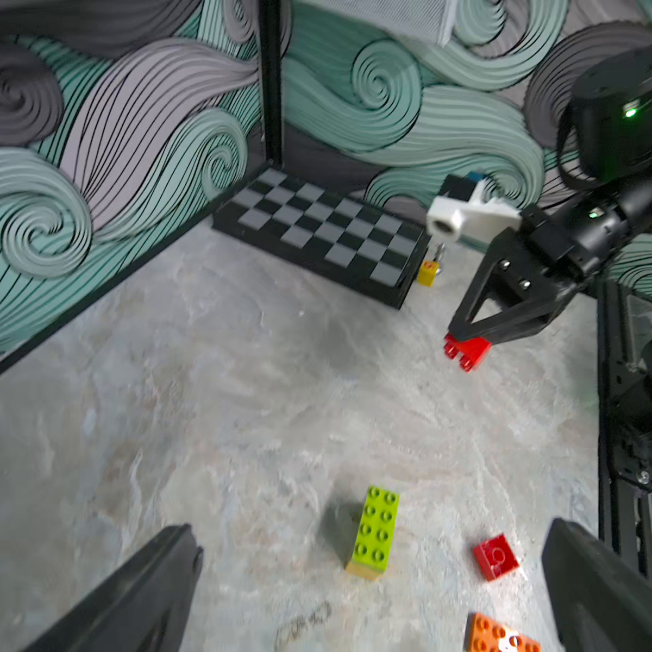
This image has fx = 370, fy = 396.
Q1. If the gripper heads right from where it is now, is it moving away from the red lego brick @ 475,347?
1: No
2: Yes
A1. 1

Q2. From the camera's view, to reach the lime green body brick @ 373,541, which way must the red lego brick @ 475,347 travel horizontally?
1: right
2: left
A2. 2

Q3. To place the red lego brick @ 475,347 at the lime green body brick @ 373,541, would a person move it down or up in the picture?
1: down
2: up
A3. 1

